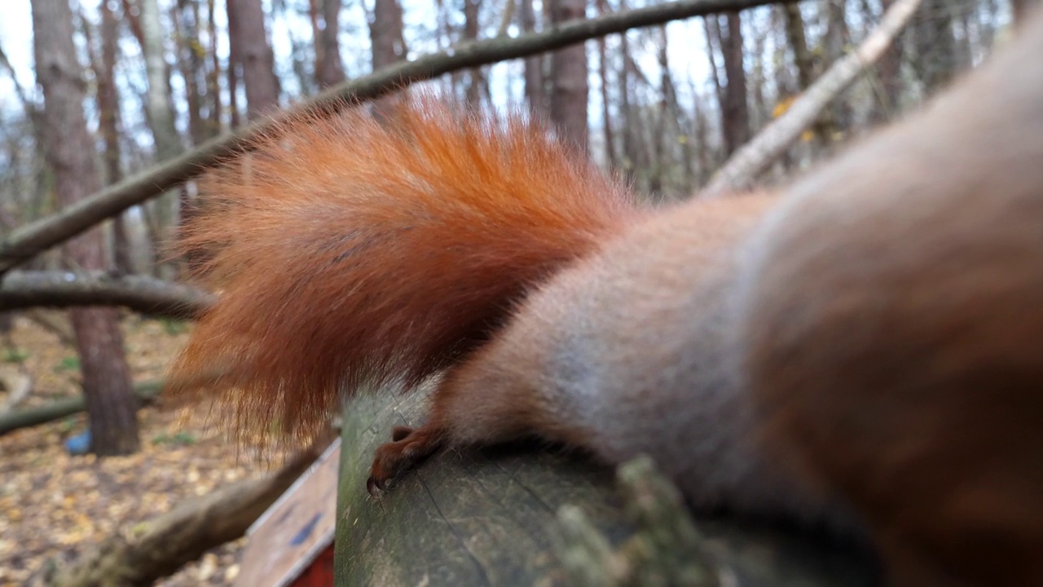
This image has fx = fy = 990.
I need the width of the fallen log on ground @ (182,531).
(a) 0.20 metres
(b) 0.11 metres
(b) 0.11 metres

